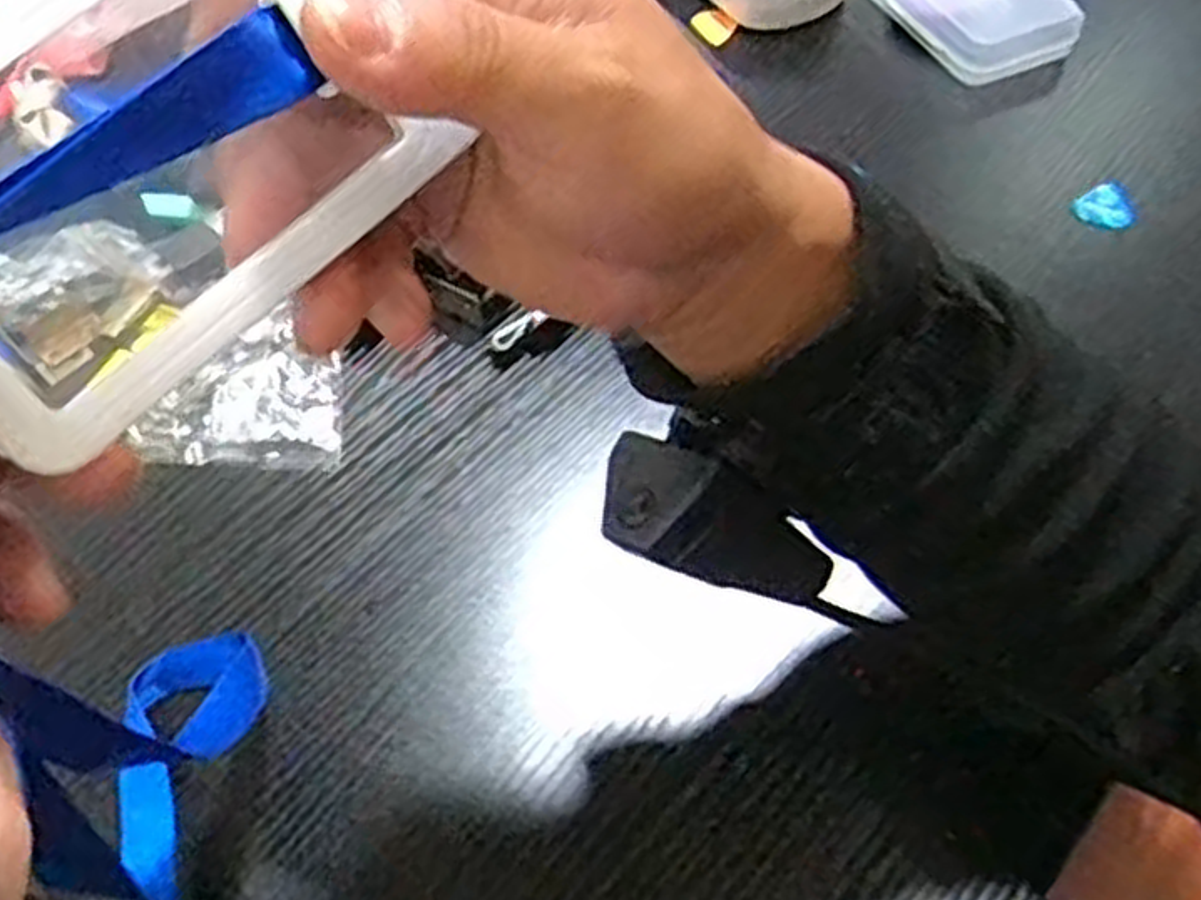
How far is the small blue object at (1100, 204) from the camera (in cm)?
54.6
